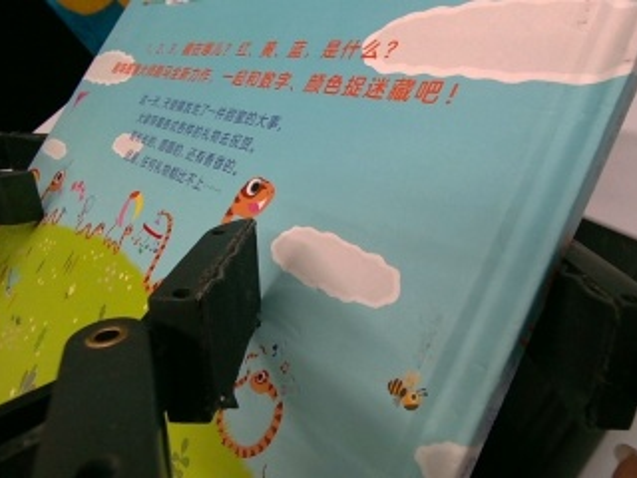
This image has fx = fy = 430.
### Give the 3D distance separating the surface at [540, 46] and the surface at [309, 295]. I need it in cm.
7.0 cm

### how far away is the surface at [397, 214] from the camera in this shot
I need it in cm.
9.0 cm

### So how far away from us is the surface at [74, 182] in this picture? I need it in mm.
214 mm

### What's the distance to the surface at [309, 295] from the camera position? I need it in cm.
9.9 cm

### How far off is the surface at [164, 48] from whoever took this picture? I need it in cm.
20.5 cm

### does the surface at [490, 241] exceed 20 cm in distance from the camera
nope

